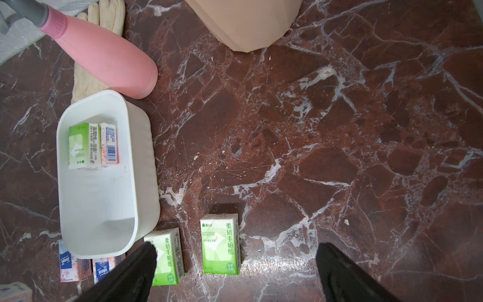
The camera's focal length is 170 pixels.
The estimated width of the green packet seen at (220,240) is 0.056 m.
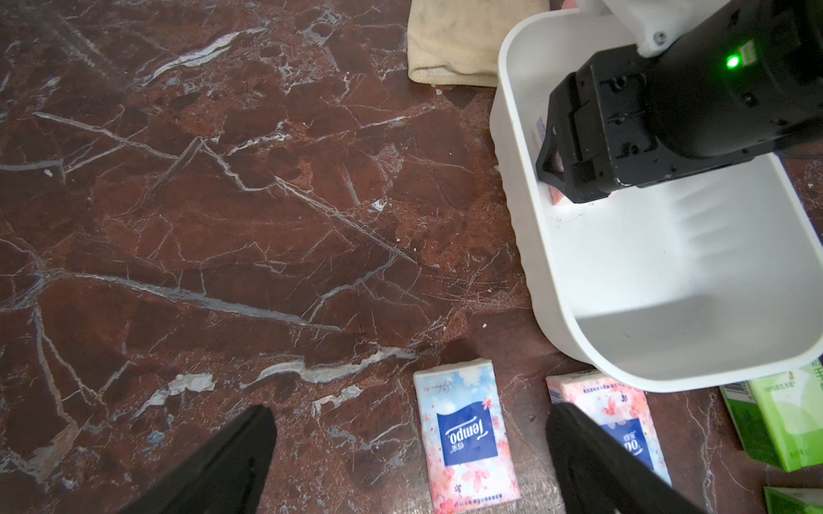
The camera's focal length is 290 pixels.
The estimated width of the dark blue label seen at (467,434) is 0.031 m.
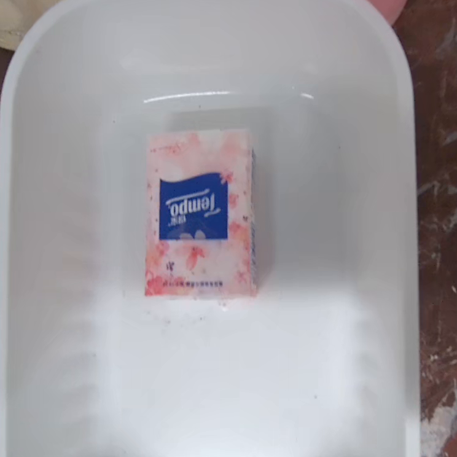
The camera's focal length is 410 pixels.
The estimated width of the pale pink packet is 0.049 m.
